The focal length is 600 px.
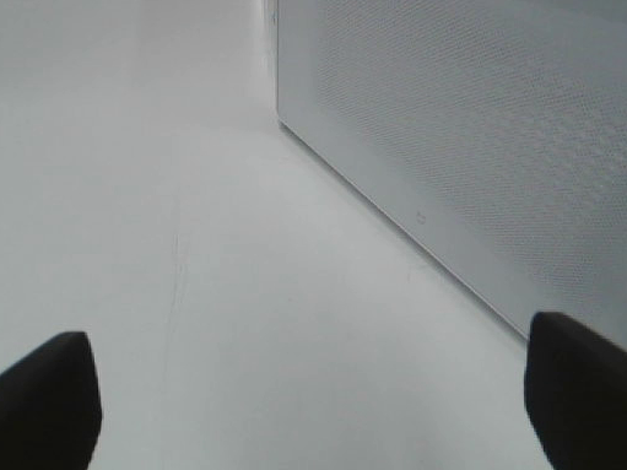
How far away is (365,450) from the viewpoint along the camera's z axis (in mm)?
362

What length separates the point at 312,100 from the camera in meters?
0.478

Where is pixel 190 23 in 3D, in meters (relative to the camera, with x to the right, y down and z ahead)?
(-0.132, -0.227, 0.649)

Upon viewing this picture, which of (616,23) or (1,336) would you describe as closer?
(616,23)

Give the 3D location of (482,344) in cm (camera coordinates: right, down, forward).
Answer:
(11.4, 7.3, 41.0)

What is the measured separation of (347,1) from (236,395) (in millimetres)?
260

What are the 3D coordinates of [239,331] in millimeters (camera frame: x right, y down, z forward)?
(-50, 65, 410)

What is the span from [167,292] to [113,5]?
0.395 meters

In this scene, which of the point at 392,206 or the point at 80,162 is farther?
the point at 80,162

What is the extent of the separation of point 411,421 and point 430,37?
229 mm

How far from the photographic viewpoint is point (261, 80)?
589 mm

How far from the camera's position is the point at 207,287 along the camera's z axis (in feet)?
1.417

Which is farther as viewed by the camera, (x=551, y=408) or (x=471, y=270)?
(x=471, y=270)

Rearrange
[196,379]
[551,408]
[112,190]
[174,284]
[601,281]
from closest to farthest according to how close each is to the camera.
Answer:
1. [551,408]
2. [601,281]
3. [196,379]
4. [174,284]
5. [112,190]

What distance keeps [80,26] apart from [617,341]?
58.3 centimetres

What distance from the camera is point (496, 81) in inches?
12.65

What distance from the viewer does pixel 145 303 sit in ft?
1.386

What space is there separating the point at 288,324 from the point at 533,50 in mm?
229

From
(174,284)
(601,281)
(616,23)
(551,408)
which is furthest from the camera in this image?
(174,284)

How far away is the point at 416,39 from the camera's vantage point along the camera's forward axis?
35.4 cm

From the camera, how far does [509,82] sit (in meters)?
0.314

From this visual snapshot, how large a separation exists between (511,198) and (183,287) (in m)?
0.229

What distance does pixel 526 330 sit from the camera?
39.9cm
